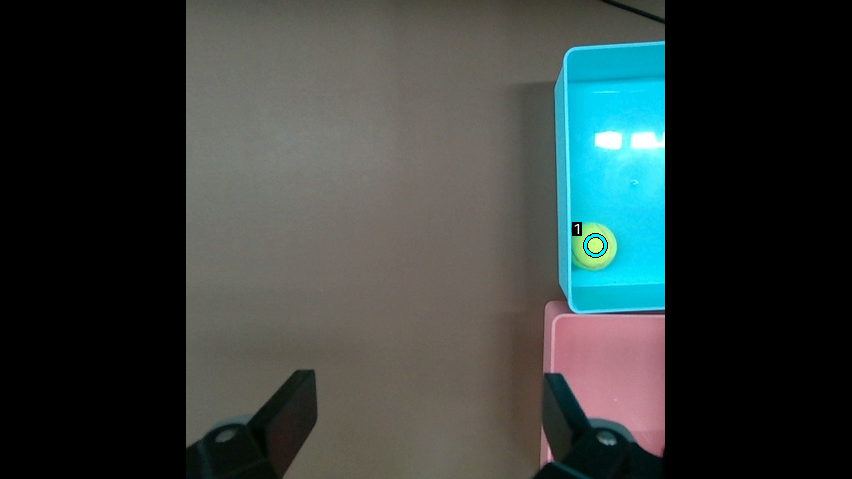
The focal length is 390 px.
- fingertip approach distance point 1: 35.9 cm
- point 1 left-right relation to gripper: right
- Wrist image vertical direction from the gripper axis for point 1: up
